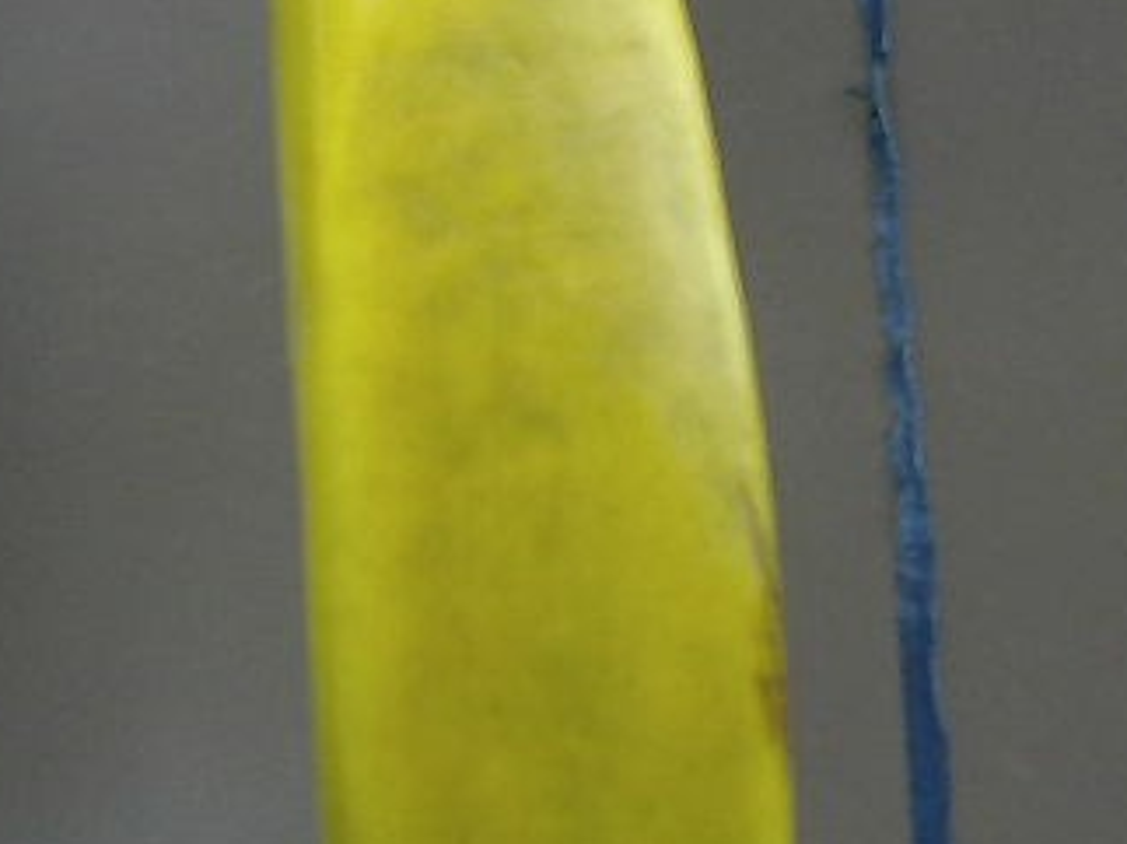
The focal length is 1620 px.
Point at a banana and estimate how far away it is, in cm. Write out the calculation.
Position in the image: (547, 614)
Edges: (291, 341), (742, 312)
Size in the image = √((742 − 291)² + (341 − 312)²) = 452 px
Real size ≈ 3.2 cm
Distance from the camera = focal length × real size ÷ size in the image = 1620 × 3.2 ÷ 452 = 11.5 cm
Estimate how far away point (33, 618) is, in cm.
54.2
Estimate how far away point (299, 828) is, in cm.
47.5
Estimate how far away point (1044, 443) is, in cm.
36.4
